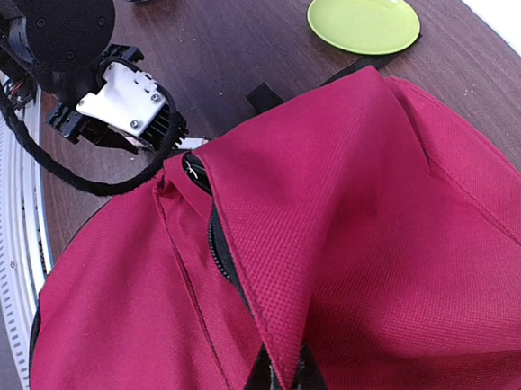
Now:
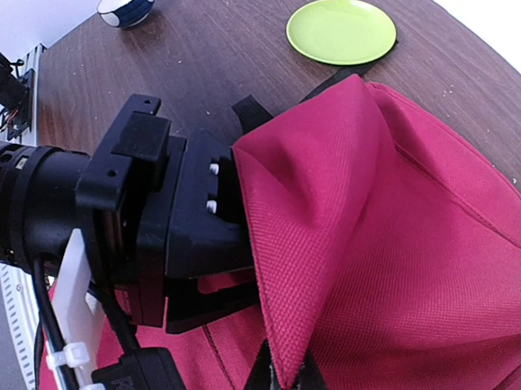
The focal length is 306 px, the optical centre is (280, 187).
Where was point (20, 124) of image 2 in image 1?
[24, 95]
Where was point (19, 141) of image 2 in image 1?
[22, 113]
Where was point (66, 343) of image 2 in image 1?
moved
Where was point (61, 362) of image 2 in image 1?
moved
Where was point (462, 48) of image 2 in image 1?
[485, 49]
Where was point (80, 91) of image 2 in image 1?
hidden
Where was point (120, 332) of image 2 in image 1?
on the gripper
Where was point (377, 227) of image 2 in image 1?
[401, 226]
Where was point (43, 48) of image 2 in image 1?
hidden
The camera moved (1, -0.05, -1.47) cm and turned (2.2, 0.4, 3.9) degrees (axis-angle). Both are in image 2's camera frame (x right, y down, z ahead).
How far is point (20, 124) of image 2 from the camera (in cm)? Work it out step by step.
Match in image 1: (24, 95)
Lens distortion: too large to triangulate
Estimated depth ≈ 42.0 cm
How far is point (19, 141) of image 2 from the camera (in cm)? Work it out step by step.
Match in image 1: (22, 113)
Lens distortion: too large to triangulate
Estimated depth ≈ 42.0 cm
